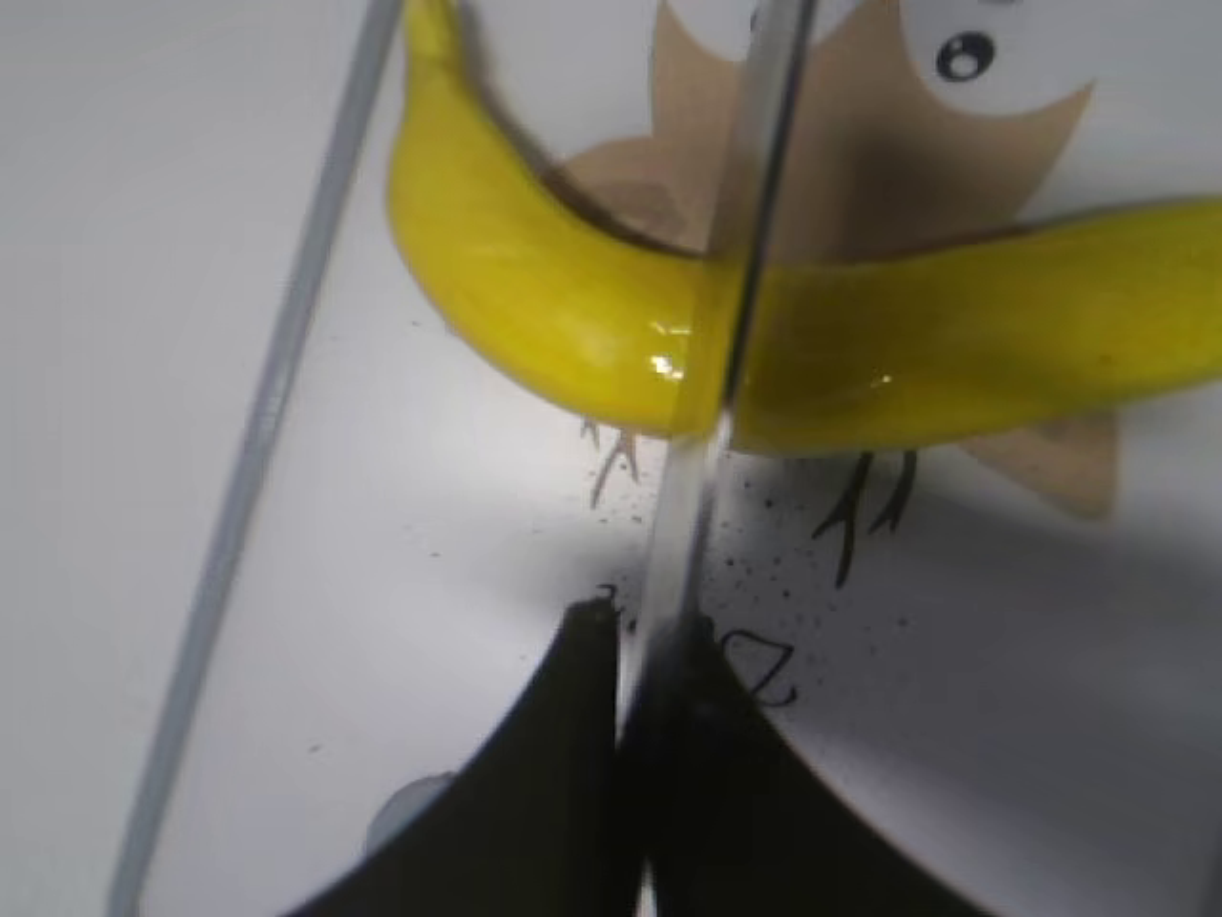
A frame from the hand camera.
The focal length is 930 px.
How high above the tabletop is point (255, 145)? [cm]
0.0
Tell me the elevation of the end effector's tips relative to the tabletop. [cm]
7.7
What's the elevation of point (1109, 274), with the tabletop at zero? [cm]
3.3
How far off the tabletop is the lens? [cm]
19.6
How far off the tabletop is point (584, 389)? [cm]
3.0
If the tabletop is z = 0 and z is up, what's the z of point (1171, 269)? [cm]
3.1
